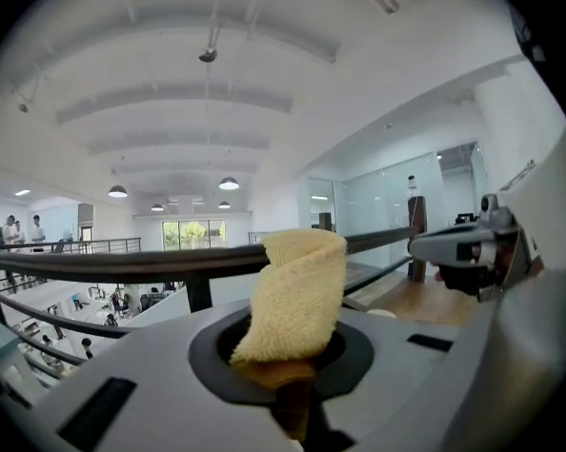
1. From this vantage point, how far off is pixel <151, 229>? I need it in metres. Return JSON.
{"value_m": 4.73}
2. please estimate depth for pixel <349, 227>
I need it in metres. Return JSON.
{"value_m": 4.09}
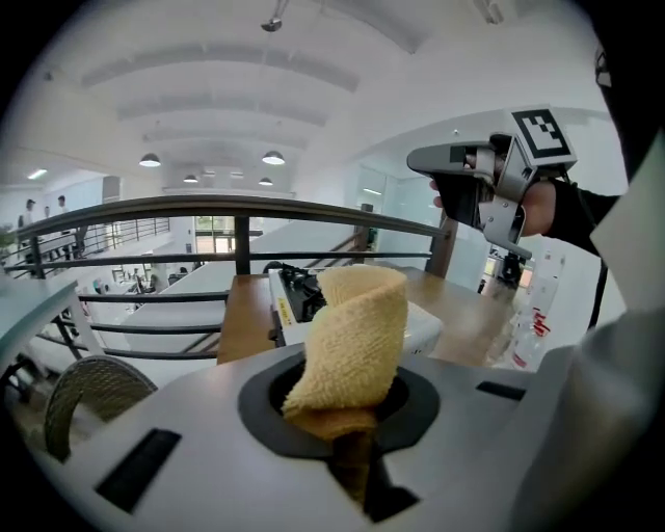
3. From this vantage point, how far off is pixel <222, 184>? I need it in metres. Return JSON.
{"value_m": 4.76}
4. please estimate depth for pixel <297, 242>
I need it in metres. Return JSON.
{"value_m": 2.19}
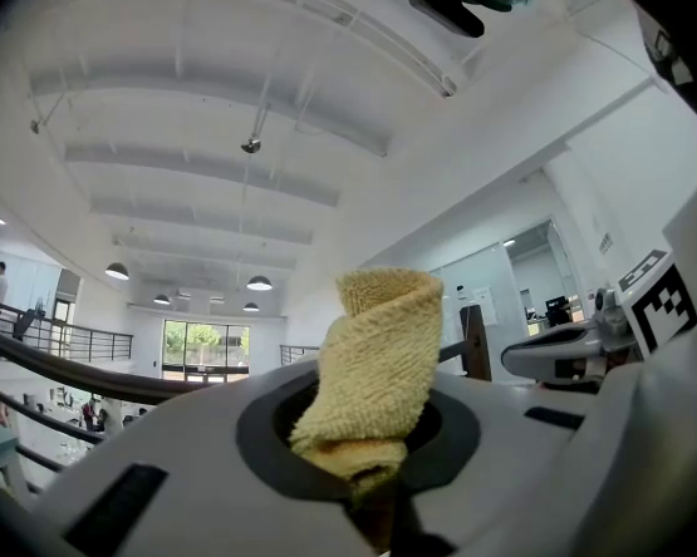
5. From this vantage point, how far off is pixel <325, 240>? I need it in metres. Return JSON.
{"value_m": 3.92}
6. please estimate depth for pixel <320, 255>
I need it in metres. Return JSON.
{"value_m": 4.07}
